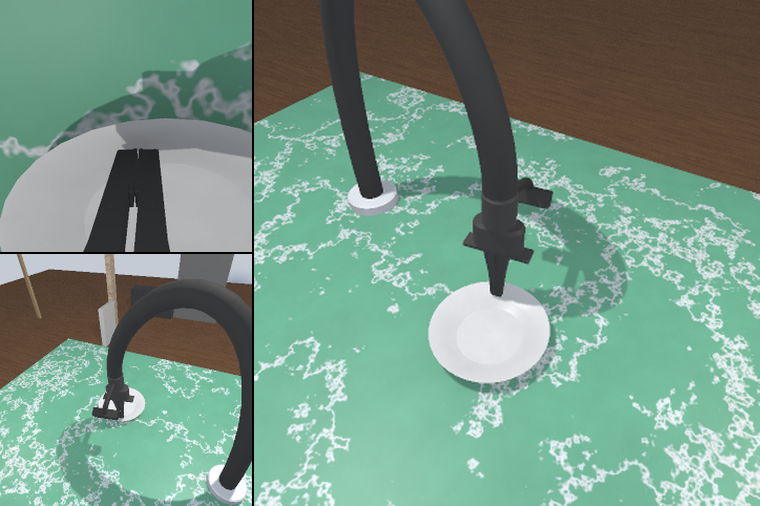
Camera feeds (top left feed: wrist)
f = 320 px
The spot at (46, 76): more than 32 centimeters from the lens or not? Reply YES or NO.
NO.
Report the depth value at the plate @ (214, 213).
Roughly 16.9 centimeters.
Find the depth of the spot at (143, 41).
Roughly 12.8 centimeters.
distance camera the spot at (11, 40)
Roughly 13.6 centimeters.
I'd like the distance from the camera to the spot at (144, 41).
Roughly 12.8 centimeters.
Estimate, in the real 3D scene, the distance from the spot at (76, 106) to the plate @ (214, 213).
Roughly 9.0 centimeters.
